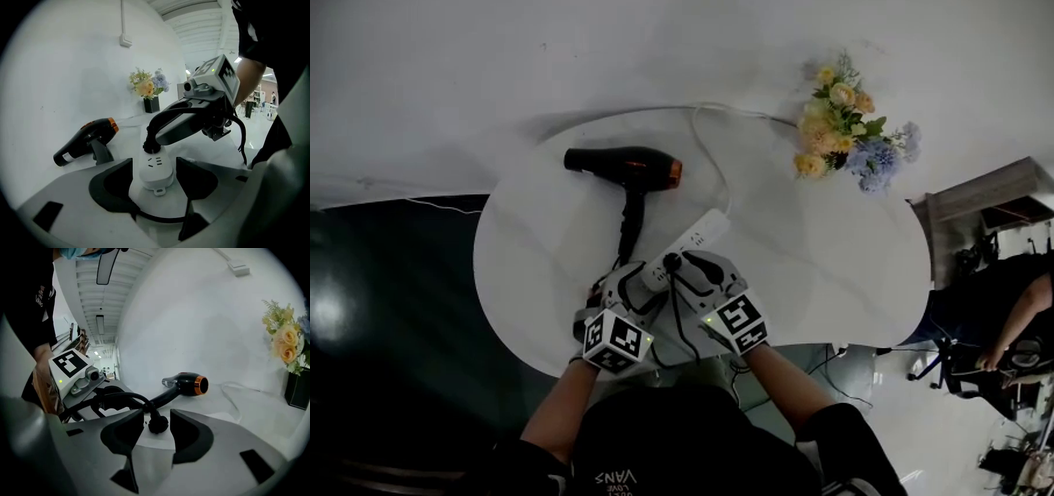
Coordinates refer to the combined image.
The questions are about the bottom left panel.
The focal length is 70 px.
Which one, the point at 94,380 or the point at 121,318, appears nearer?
the point at 94,380

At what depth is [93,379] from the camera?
0.122 metres

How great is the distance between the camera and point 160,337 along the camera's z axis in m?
0.630

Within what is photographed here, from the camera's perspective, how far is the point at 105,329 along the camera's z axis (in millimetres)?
2791

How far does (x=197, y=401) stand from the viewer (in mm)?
224

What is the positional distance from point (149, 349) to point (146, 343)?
9.6 cm

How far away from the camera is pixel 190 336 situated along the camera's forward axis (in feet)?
1.306

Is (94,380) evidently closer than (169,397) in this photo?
Yes

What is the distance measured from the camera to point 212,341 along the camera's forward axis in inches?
11.90

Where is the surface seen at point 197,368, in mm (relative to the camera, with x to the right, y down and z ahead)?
(246, -24, 401)

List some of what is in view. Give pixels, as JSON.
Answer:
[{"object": "black plug", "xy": [158, 424]}]

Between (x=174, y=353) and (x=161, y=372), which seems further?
(x=161, y=372)

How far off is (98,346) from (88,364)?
5.752 meters

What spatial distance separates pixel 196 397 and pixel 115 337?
13.573 ft

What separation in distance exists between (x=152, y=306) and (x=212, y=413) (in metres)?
0.979

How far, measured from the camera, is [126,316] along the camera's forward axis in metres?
1.446

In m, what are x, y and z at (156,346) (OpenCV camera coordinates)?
(0.001, -0.252, 0.703)

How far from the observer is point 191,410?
0.183 meters
